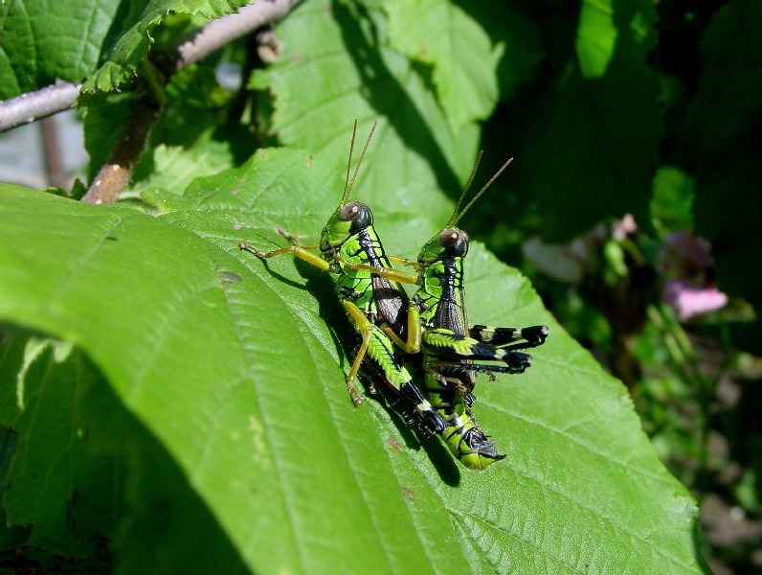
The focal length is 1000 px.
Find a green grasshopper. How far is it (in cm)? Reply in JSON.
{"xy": [456, 340], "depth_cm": 9.2}
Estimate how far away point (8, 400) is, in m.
0.09
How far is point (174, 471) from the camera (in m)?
0.06
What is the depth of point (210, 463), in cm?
6.3
